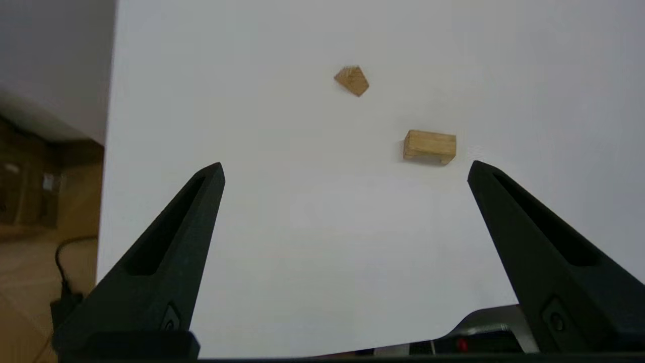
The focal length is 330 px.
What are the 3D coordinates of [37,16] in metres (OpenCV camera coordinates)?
(-0.528, -0.307, 0.589)

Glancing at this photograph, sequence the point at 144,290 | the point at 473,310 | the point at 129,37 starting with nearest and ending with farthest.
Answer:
the point at 144,290 < the point at 473,310 < the point at 129,37

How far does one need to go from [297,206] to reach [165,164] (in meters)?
0.184

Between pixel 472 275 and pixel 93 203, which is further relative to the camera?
pixel 93 203

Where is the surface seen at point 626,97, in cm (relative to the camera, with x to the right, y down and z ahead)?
(43.2, -12.7, 46.4)

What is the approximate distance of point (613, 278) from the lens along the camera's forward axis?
7.1 centimetres

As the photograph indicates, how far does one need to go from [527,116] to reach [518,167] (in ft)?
0.264

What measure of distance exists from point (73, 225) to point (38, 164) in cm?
23.9

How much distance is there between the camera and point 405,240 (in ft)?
1.313

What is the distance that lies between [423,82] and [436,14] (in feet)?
0.419

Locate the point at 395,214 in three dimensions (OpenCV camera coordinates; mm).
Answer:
(86, 36, 409)

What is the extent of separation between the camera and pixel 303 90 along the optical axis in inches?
18.10

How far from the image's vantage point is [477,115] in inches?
17.77

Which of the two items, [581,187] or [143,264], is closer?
[143,264]

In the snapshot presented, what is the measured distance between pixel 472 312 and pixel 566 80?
364 millimetres

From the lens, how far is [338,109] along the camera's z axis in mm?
452

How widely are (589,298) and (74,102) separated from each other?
1096mm

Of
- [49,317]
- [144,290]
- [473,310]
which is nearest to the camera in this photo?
[144,290]

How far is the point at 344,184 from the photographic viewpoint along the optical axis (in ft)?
1.379

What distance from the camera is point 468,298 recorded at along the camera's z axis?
0.381m

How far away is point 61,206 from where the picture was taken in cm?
118.9

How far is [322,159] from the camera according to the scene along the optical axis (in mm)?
430

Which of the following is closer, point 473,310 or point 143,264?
point 143,264
